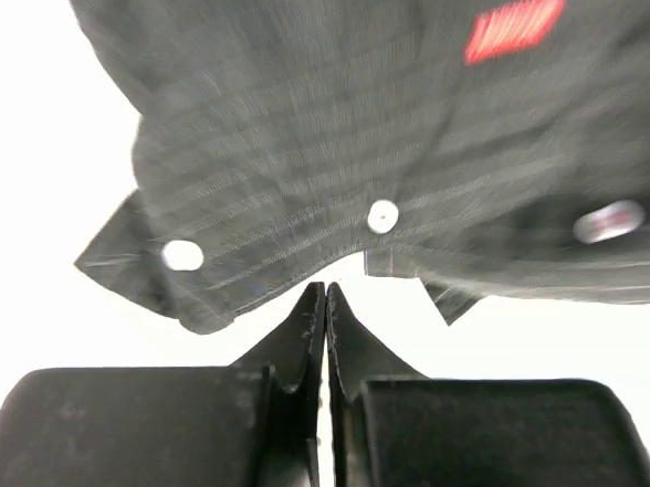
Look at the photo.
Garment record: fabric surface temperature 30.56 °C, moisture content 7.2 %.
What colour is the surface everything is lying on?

White

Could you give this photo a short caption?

Gripper above a dark garment with buttons

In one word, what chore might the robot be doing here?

Folding

How much distance separates the camera from the surface at <102, 263> (centimeters)? Use a full sentence.

The range from the camera to the surface at <102, 263> is 18.1 cm.

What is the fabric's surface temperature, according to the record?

30.56 °C

